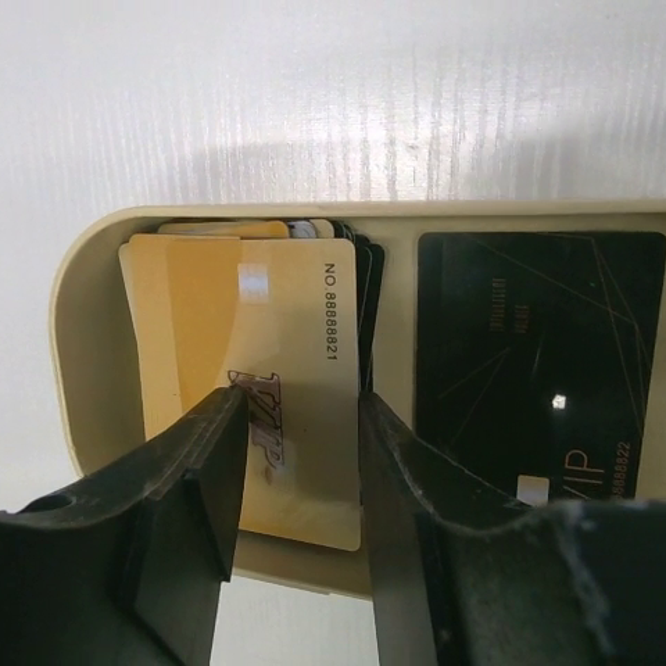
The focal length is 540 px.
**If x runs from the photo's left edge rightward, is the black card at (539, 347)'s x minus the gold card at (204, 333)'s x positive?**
yes

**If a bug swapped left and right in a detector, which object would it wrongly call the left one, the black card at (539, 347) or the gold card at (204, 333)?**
the black card

